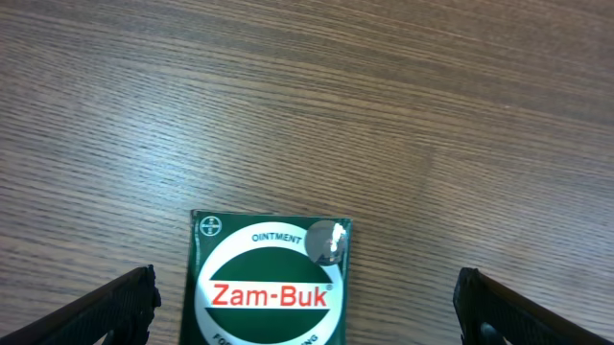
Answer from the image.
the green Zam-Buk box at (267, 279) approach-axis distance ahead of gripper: 1.7 cm.
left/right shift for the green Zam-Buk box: Left: 1.5 cm.
